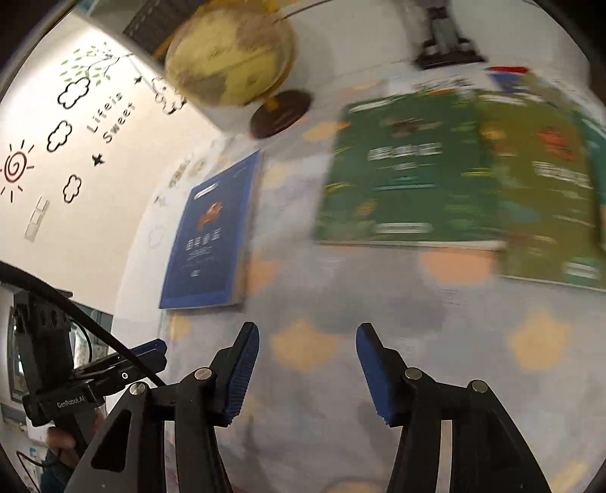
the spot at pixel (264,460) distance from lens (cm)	15.6
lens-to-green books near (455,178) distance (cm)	15.6
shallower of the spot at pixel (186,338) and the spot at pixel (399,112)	spot at pixel (399,112)
